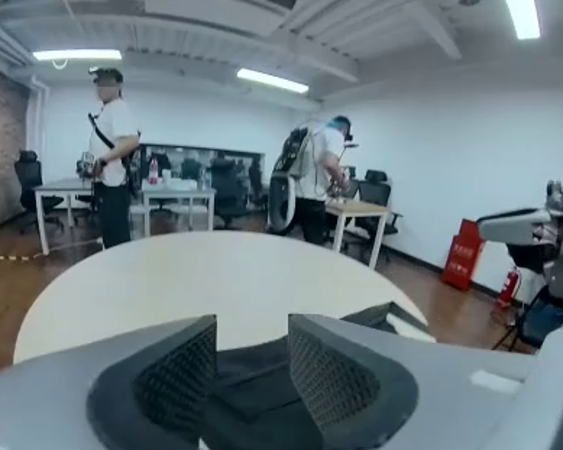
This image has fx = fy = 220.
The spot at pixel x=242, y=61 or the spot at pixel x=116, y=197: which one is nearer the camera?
The spot at pixel x=116, y=197
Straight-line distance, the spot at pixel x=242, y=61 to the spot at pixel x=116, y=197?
Around 369 cm
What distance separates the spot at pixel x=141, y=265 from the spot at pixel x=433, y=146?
Around 339 cm
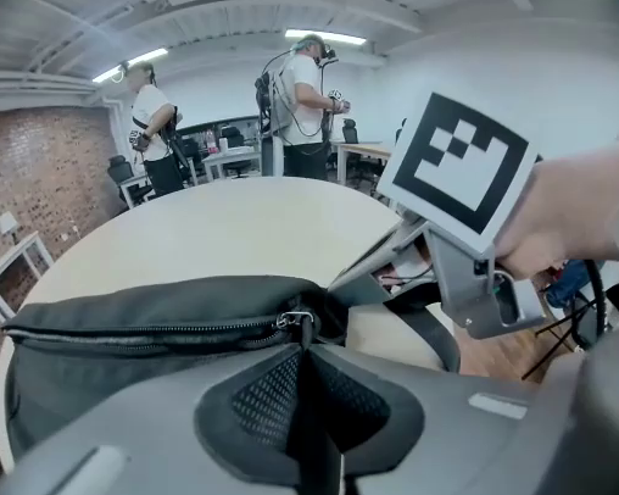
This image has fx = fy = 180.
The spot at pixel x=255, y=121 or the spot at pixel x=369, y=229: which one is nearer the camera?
The spot at pixel x=369, y=229
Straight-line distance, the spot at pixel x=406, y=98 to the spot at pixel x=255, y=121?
Around 305 cm
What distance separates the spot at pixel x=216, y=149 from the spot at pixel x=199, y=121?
Around 230 cm
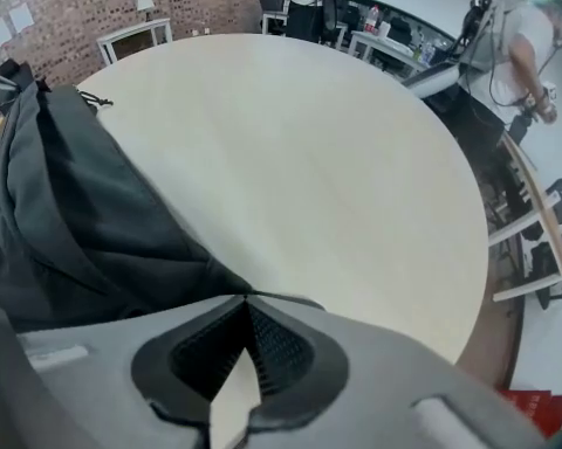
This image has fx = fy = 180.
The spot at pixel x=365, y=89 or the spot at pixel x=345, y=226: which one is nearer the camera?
The spot at pixel x=345, y=226
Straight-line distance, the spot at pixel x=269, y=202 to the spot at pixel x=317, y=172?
Around 7 cm
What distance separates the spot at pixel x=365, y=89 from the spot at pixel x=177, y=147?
Around 40 cm
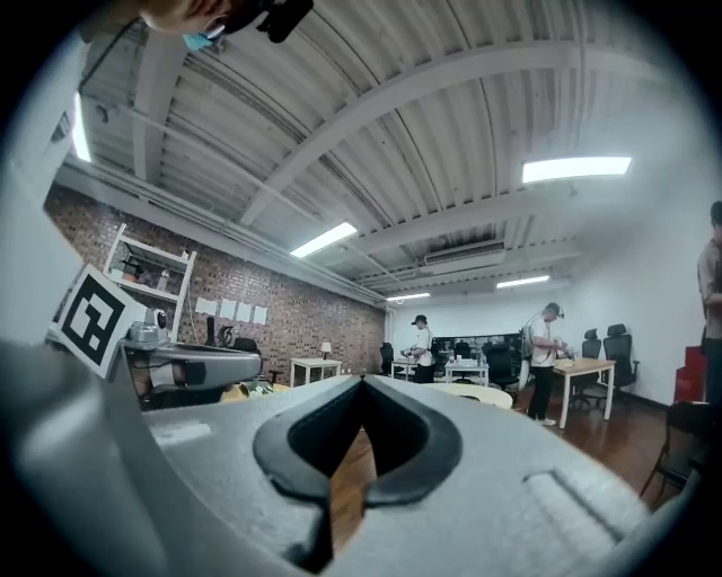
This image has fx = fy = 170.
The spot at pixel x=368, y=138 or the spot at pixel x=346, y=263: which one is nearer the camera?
The spot at pixel x=368, y=138
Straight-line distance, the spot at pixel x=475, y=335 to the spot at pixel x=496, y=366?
Around 175 cm
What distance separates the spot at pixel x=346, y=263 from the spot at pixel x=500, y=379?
Around 408 cm
